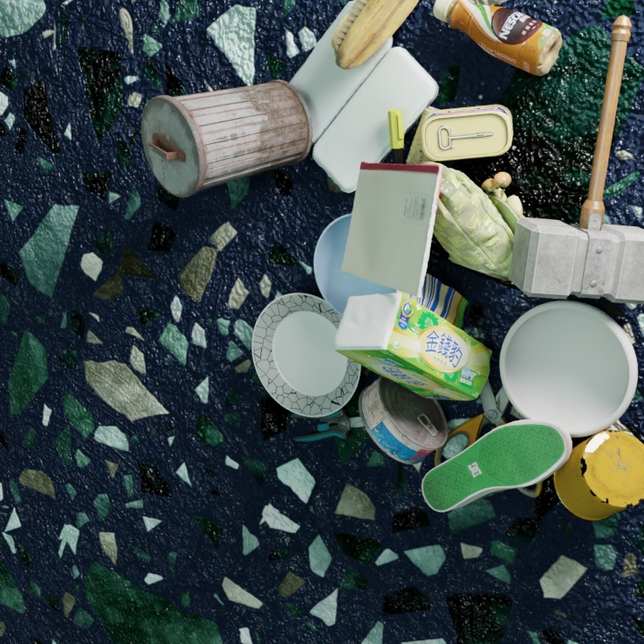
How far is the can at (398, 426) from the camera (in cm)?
114.4
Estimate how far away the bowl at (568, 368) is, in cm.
105.8
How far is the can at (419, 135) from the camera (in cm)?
109.8
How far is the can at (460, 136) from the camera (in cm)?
102.5
